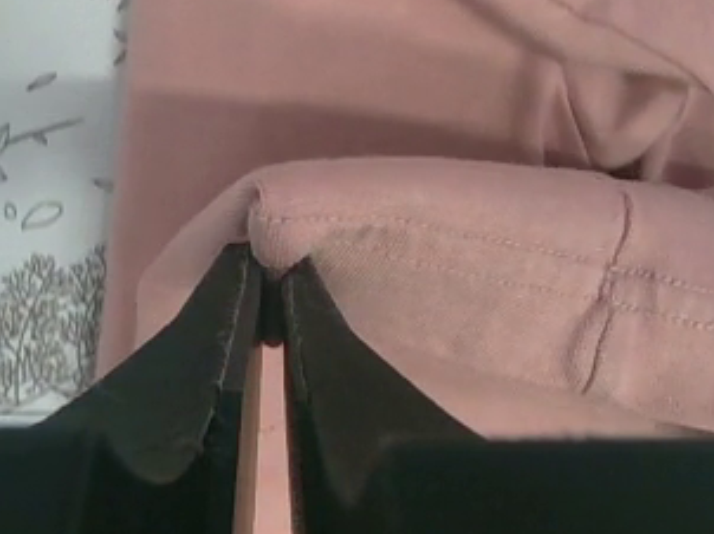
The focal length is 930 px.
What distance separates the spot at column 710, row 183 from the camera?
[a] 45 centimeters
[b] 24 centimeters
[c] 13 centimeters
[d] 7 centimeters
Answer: b
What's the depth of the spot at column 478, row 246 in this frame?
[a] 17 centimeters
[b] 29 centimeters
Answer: a
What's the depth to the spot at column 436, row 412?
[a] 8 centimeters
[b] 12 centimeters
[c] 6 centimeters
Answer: a
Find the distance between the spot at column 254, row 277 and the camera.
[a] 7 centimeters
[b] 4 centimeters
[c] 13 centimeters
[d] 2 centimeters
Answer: c
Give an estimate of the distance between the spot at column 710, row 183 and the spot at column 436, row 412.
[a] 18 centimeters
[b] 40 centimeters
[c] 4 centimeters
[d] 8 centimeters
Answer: a
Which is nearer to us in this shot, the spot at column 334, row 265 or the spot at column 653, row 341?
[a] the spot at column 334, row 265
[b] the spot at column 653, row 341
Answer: a
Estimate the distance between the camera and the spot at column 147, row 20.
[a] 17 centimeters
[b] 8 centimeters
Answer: a
